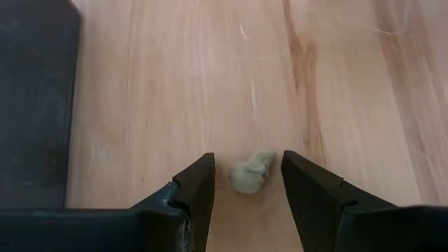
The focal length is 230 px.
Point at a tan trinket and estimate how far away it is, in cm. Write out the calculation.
Position in the image: (250, 174)
Endpoints: (231, 185), (271, 165)
Apparent size = √((271 - 231)² + (185 - 165)²) = 45 px
Real size ≈ 2.0 cm
Distance from the camera = focal length × real size / apparent size = 230 × 2.0 / 45 = 10.2 cm
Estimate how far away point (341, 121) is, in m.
0.103
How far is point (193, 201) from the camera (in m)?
0.067
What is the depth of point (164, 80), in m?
0.118
